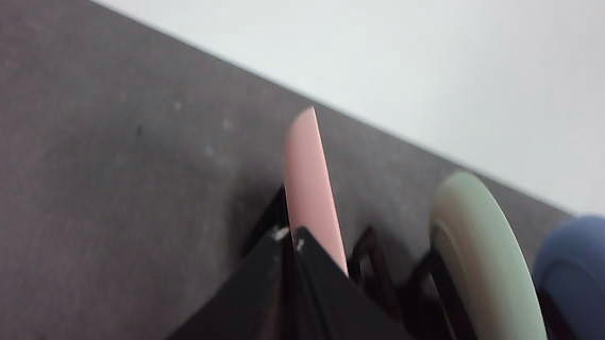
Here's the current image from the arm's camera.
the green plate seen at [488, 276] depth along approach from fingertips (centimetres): 16.1
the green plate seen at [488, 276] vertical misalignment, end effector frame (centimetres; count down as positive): 13.3
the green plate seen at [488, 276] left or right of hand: right
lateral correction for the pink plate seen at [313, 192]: right
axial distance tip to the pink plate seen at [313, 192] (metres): 0.141
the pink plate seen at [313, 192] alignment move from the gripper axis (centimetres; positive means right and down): (1.3, 6.1)
